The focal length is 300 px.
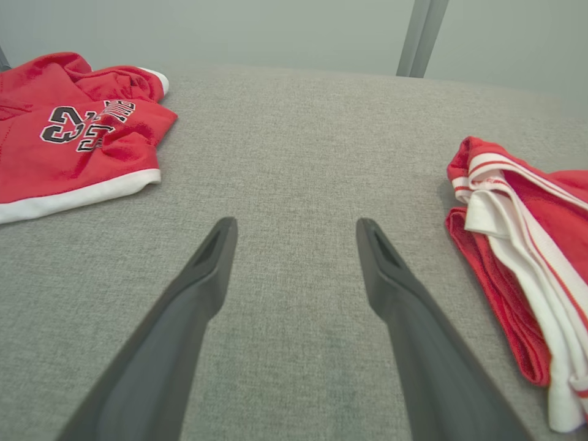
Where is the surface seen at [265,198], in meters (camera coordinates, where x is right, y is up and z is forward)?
(-0.019, 0.015, 0.200)

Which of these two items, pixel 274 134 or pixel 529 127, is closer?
pixel 274 134

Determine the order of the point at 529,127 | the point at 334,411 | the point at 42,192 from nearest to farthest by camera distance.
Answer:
1. the point at 334,411
2. the point at 42,192
3. the point at 529,127

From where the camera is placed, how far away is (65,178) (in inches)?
7.53

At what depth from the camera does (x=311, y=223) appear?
0.615ft

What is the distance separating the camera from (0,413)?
12.0 cm

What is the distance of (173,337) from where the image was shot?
66 millimetres

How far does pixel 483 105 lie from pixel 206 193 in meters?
0.31

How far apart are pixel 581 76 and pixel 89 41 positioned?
3.730ft

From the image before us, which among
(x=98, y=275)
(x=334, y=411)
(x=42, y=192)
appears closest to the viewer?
(x=334, y=411)

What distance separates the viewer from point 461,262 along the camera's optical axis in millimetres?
174

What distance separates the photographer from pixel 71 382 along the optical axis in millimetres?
129

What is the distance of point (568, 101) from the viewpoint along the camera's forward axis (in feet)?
1.16

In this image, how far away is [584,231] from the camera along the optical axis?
0.16 meters

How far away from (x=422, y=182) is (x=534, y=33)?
0.68 meters

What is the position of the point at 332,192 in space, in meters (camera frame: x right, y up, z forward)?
(0.026, 0.020, 0.207)

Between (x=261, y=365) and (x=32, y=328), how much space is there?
0.376 ft

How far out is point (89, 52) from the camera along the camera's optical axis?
26.06 inches

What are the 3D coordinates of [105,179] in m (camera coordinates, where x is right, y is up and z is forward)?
(-0.122, 0.026, 0.187)

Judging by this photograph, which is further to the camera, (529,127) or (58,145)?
(529,127)

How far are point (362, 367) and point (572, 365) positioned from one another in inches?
3.53

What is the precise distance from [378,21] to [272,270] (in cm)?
64.6

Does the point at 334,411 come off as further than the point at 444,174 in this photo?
No
